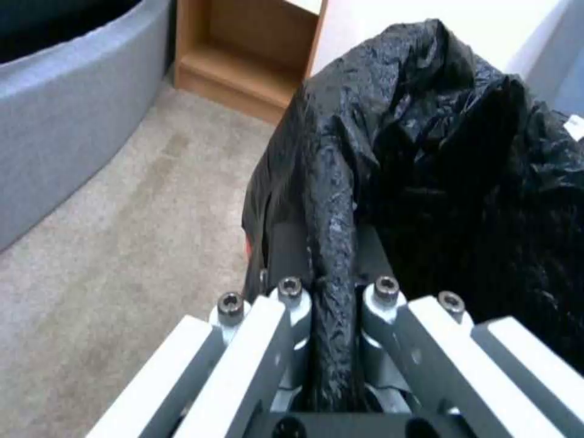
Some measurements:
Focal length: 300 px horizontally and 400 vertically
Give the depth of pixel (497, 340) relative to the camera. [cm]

About 7.2cm.

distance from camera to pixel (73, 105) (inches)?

Pixel (73, 105) sits about 19.5in away.

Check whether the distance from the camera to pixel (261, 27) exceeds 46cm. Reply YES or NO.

YES

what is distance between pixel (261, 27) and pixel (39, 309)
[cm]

Around 96.1cm.

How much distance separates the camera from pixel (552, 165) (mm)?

That's 167mm.

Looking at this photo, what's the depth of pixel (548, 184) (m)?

The depth is 0.167m.

